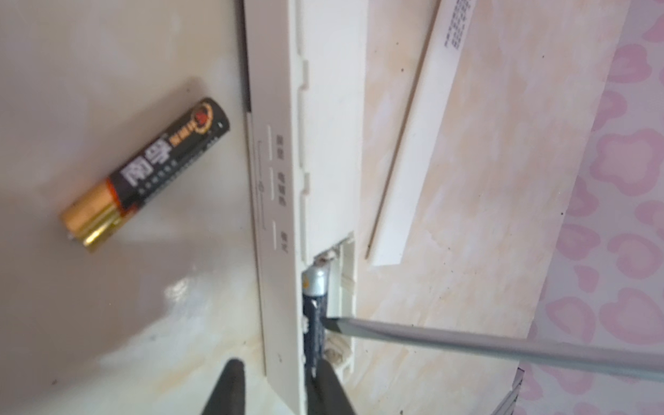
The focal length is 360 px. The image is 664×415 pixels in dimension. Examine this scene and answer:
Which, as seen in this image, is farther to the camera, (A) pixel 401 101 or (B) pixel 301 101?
(A) pixel 401 101

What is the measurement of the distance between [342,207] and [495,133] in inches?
7.56

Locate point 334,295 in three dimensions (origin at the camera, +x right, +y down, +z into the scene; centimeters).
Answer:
(0.0, 3.0, 13.9)

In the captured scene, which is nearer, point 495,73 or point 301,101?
point 301,101

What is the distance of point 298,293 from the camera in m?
0.111

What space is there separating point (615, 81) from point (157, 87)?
0.706m

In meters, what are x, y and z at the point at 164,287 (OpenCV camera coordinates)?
(-0.048, 0.021, 0.097)

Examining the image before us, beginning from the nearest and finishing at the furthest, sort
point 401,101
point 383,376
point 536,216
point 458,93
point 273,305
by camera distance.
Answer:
point 273,305
point 401,101
point 458,93
point 383,376
point 536,216

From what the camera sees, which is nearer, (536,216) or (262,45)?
(262,45)

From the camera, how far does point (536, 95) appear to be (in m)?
0.317

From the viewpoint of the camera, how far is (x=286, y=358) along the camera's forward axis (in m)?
0.128

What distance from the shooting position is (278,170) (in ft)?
0.323

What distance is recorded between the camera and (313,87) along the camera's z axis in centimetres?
9.2

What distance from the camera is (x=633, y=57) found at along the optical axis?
22.94 inches

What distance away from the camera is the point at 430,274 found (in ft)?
0.805

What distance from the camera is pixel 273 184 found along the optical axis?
10.2 cm

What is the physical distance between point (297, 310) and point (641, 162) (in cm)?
65.8

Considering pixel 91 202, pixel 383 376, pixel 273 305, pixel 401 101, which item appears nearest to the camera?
pixel 91 202

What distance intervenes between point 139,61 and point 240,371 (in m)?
0.074

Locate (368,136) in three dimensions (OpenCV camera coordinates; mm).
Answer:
(14, -28, 152)

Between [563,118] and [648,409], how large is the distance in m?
0.444

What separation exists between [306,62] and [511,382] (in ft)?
2.127

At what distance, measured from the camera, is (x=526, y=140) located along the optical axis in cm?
33.1
